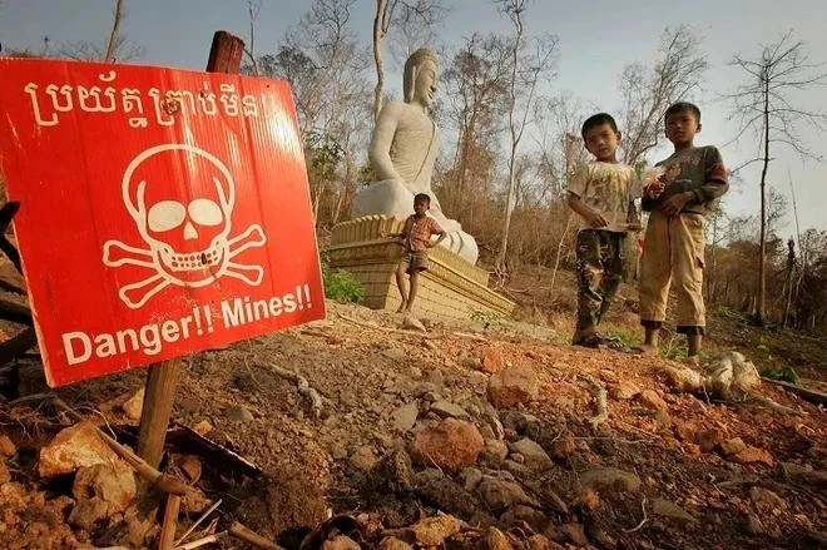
Which is at a greater distance from the camera, the camouflage trousers or the large rock at column 74, row 451? Answer in a sentence. Answer: The camouflage trousers are the more distant one.
how wide the camouflage trousers is? Tell me briefly. Answer: 0.8 ft or so.
